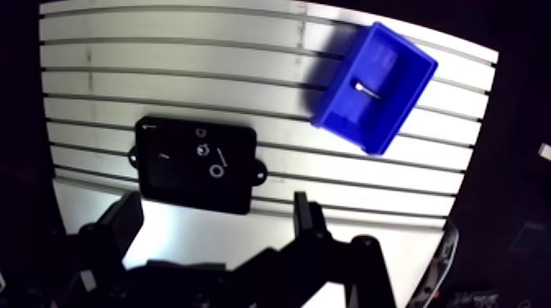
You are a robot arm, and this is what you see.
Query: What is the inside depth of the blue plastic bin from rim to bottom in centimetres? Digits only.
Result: 7.3
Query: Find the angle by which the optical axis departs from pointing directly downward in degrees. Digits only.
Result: 23
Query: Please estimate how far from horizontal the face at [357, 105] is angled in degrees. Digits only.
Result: 1
